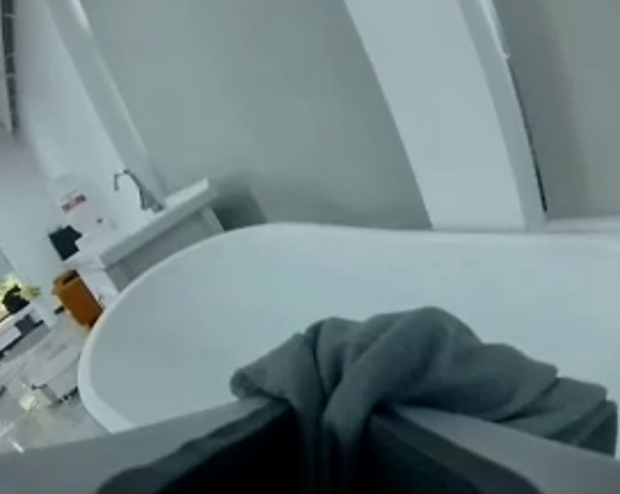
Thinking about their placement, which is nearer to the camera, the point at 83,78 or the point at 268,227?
the point at 268,227

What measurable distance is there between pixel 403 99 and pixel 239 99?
72.8 cm

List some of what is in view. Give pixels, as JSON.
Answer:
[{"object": "cloth", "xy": [431, 371]}]

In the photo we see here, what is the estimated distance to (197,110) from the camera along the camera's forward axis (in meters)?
1.38

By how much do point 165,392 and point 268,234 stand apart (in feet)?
1.81

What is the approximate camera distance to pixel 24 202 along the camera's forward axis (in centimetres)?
418.9

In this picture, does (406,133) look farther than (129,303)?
No

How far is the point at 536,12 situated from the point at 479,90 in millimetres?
236

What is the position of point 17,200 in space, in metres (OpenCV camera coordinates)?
(-4.225, -0.626, 4.132)

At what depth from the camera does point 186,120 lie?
4.820 ft

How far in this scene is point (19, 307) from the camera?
14.539 feet

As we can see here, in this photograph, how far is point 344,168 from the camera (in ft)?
3.48

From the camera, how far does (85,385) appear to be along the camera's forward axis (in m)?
0.66

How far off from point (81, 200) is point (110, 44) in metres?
1.47

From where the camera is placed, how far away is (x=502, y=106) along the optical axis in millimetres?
572

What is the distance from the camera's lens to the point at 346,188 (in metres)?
1.10

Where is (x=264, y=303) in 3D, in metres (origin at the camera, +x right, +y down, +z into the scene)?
(-0.147, 0.180, 1.102)

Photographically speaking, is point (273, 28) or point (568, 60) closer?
point (568, 60)
